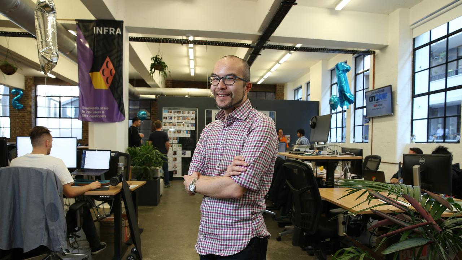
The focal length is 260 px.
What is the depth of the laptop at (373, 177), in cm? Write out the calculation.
Opposite edges: (363, 175), (385, 177)
True size ≈ 26.6 cm
Apparent size = √((385 - 363)² + (177 - 175)²) = 22 px
Depth = focal length · true size / apparent size = 260 · 26.6 / 22 = 314.4 cm
